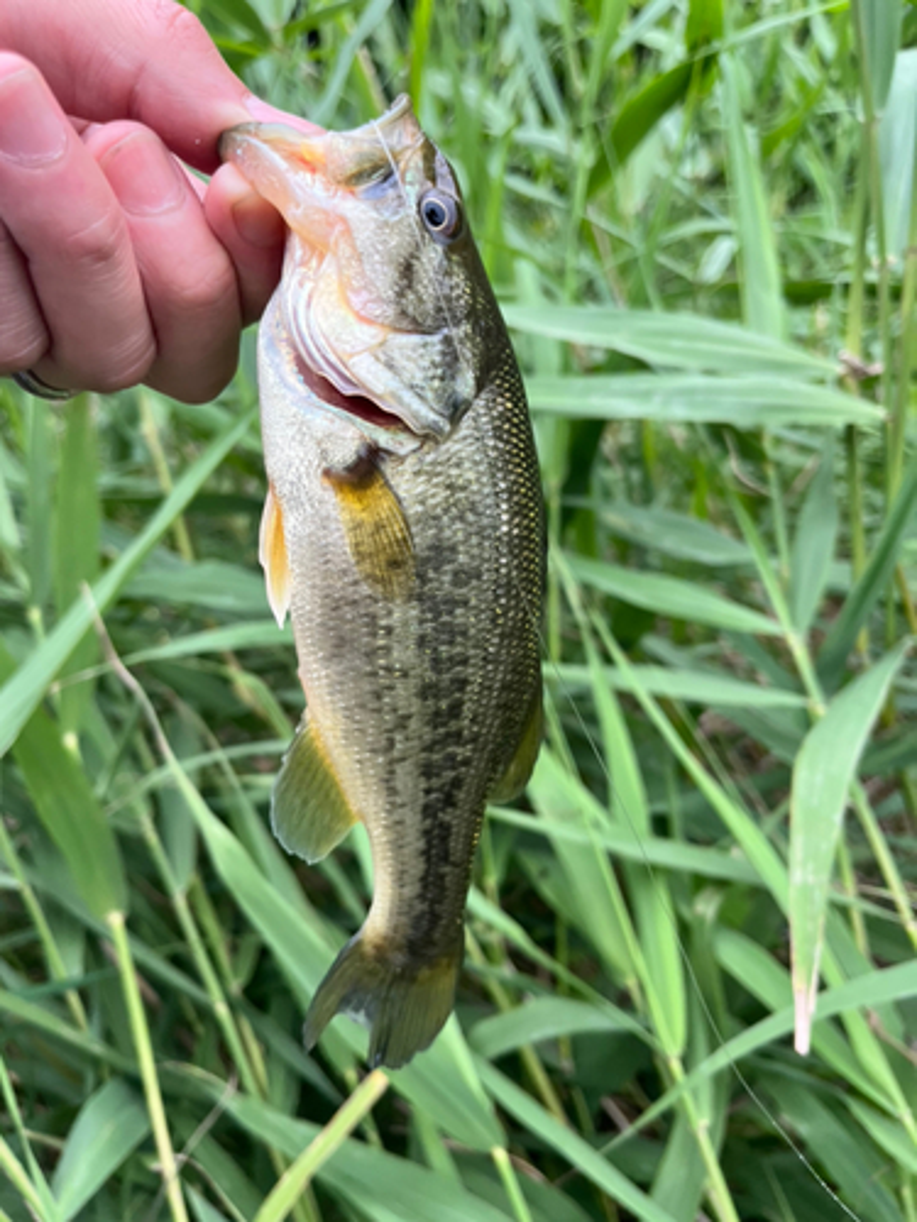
Operator: Which one is closer up, the green grass blade @ <700, 399> or point <204, 318>? Reply in plain English.
Robot: For the green grass blade @ <700, 399> versus point <204, 318>, closer to the camera is point <204, 318>.
Operator: Is point <370, 580> at less than 6 inches from the camera? (Y/N)
Robot: N.
Operator: Estimate depth: point <353, 235>. (Unit: inches) Reply in plain English.
Robot: Point <353, 235> has a depth from the camera of 9.0 inches.
Operator: From where this photo was taken, how far away is point <336, 556>? (Unit: inches) Reply in plain English.
Robot: The distance from the camera to point <336, 556> comes out to 8.8 inches.
